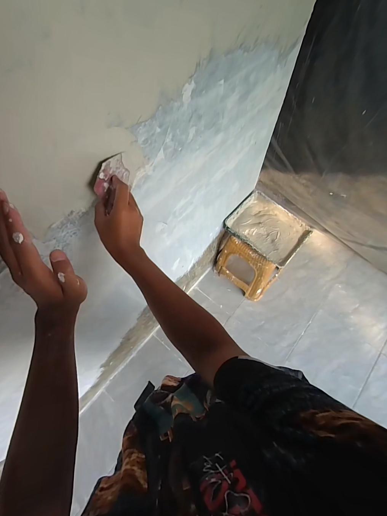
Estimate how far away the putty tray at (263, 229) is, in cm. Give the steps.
Edge pixels: (238, 206), (297, 249)
Actual span ≈ 37.5 cm
Apparent span = √((297 - 238)² + (249 - 206)²) = 73 px
Focal length ≈ 240 px
Distance from the camera = focal length · actual span / apparent span = 240 · 37.5 / 73 = 123.3 cm
